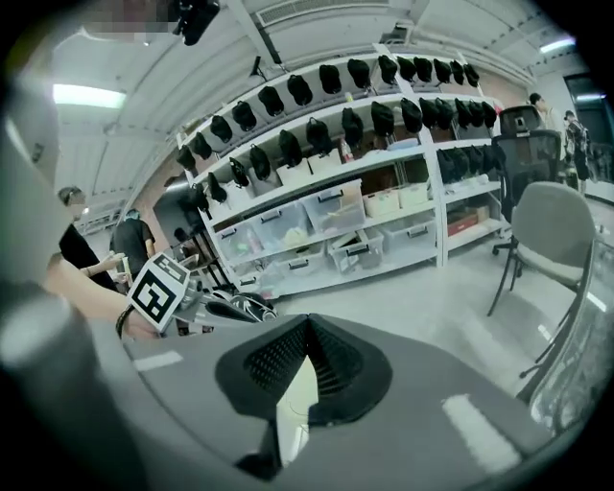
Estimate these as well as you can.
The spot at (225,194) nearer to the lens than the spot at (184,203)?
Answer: Yes
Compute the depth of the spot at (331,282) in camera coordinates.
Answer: 122 centimetres
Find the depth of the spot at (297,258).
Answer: 114 centimetres
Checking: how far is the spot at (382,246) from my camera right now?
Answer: 102 centimetres
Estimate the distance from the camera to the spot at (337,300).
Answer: 121 centimetres
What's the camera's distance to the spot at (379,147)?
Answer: 127 centimetres
